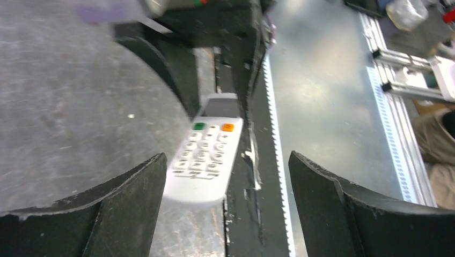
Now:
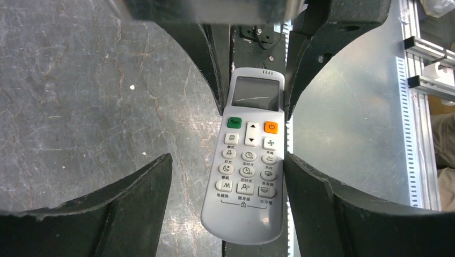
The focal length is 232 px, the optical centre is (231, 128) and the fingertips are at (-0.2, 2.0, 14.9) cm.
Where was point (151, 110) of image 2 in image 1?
[149, 134]
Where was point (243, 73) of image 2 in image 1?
[215, 96]
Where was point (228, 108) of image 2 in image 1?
[197, 118]
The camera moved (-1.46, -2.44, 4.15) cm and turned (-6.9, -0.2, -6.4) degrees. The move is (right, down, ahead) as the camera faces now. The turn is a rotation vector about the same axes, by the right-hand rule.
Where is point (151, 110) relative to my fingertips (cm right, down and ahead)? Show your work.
Same point in image 1: (149, 134)
Lens distortion: small
Corrected for the turn = (149, 134) rotated by (6.9, 0.2, 6.4) degrees = (151, 97)
Shift in y = 97 − 110 = -13 px
Pixels from centre = 97 − 128 = -31 px
Depth = (focal length × move down − pixels from centre × move ahead) ÷ shift = (232 × (-2.44) − (-31) × 4.15) ÷ (-13) = (-566.08 − (-128.65)) ÷ (-13) = -437.43 ÷ (-13) = 33.6 cm
Right of the camera = (x − centre x) × depth ÷ focal length = (151 − 231) × 33.6 ÷ 232 = -11.6 cm
Down from the camera = (y − centre y) × depth ÷ focal length = (110 − 128) × 33.6 ÷ 232 = -2.6 cm
From the fingertips = (right, down, depth) − fingertips = (-11.6, -2.6, 33.6) − (-0.2, 2.0, 14.9) = (-11.4, -4.6, 18.7) cm
Between the fingers? no
